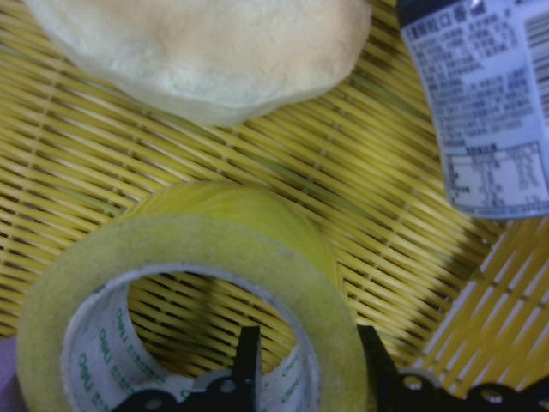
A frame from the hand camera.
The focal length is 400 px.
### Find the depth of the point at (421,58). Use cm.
11.4 cm

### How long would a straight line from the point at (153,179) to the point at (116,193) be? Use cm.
1.6 cm

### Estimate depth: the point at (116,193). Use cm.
15.9 cm

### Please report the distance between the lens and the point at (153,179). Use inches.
6.2 in

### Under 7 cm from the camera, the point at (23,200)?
no

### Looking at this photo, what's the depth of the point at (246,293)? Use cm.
16.9 cm

